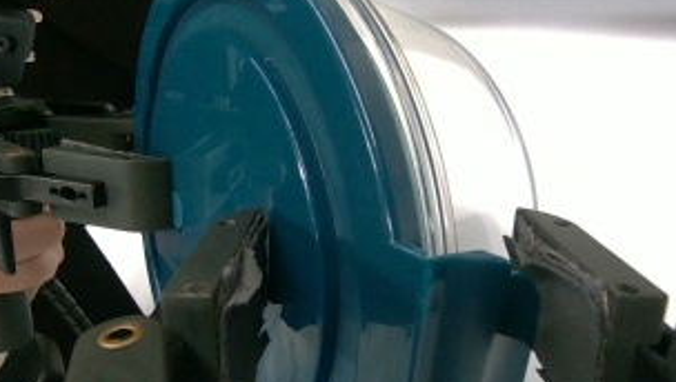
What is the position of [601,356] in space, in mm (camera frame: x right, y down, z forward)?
(37, 23, 65)

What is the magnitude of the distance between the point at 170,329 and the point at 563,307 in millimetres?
60

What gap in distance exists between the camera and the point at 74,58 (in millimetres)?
1079

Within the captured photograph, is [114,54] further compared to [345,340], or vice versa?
[114,54]

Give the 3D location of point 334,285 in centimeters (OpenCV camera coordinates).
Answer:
(-0.1, 1.7, 8.4)

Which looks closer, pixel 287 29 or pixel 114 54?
pixel 287 29

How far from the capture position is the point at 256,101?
10.1 centimetres

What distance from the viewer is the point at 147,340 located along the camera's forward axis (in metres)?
0.062

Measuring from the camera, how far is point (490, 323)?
7.3 cm

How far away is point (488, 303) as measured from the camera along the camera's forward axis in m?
0.072

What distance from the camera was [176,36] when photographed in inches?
6.06

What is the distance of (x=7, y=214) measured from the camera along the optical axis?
0.157 metres

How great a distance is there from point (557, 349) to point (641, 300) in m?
0.017

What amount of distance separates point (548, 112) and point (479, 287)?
16.2 centimetres

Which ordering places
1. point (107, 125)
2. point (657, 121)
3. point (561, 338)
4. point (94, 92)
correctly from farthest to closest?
point (94, 92) → point (107, 125) → point (657, 121) → point (561, 338)

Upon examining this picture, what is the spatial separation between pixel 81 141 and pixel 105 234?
0.857ft

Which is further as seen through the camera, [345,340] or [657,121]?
[657,121]

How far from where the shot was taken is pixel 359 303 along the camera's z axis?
3.10 inches

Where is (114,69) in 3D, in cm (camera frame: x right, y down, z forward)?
(-51.4, -27.8, 113.7)

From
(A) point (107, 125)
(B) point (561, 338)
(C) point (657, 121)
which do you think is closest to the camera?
(B) point (561, 338)

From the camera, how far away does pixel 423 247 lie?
0.074m
